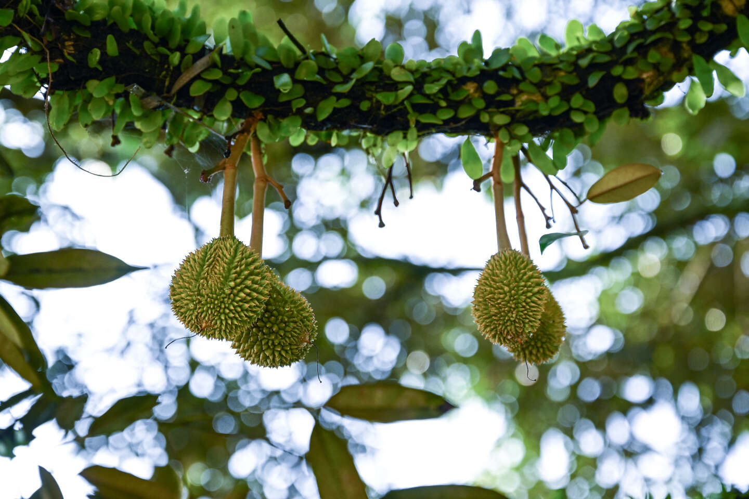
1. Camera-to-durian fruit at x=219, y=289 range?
27.3 inches
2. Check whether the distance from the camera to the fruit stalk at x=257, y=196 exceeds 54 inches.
no
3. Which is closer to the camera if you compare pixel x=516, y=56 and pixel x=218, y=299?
pixel x=218, y=299
